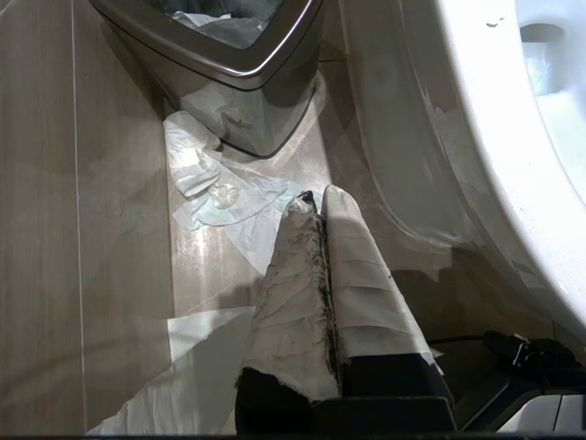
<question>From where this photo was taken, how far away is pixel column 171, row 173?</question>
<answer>Approximately 65.0cm</answer>
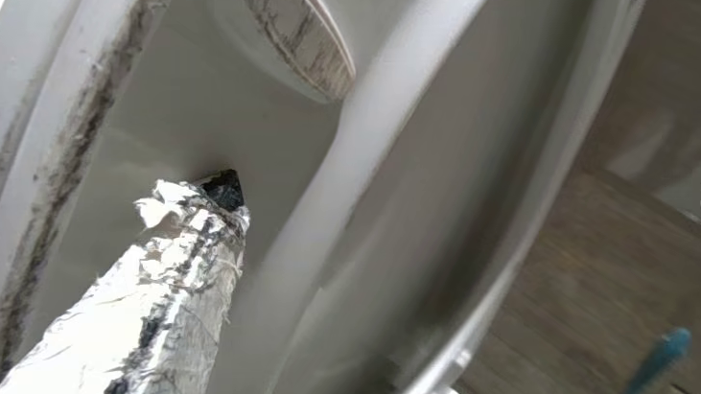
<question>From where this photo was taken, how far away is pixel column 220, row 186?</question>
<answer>Approximately 12.1cm</answer>
